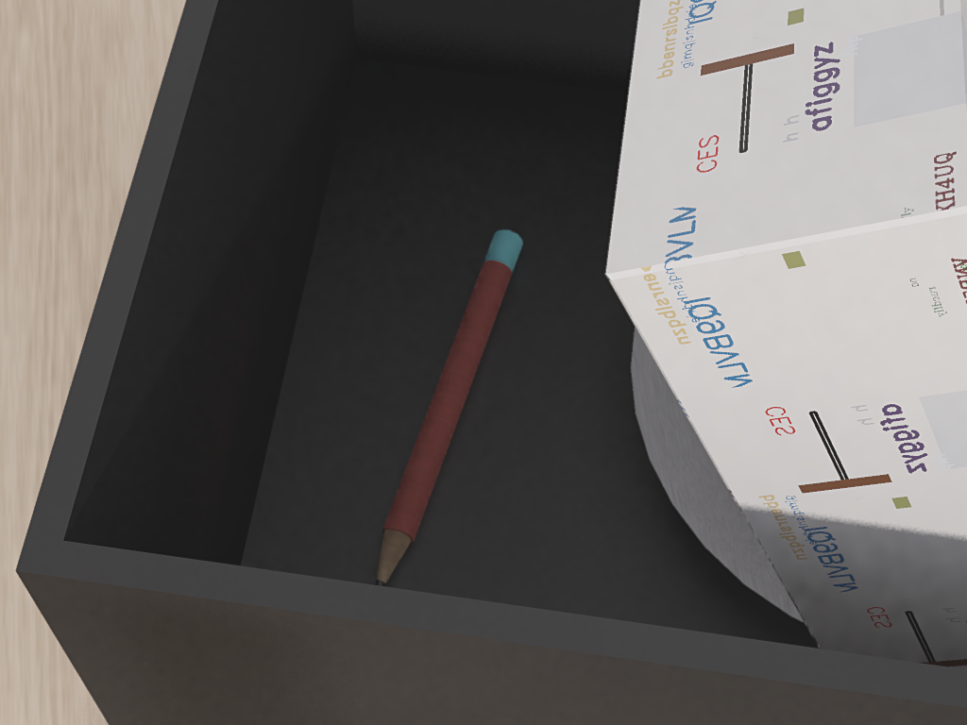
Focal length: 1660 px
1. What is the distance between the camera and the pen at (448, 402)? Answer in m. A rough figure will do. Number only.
0.48
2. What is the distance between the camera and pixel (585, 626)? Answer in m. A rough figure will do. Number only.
0.29
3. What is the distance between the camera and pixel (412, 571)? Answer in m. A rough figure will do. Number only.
0.47
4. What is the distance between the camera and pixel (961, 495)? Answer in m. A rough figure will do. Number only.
0.31
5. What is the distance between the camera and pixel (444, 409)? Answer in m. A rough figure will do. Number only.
0.48
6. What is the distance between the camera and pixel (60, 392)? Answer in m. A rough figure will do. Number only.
0.50
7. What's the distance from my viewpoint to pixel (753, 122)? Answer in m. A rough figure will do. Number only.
0.28
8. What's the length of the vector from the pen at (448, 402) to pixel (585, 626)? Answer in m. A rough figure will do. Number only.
0.20
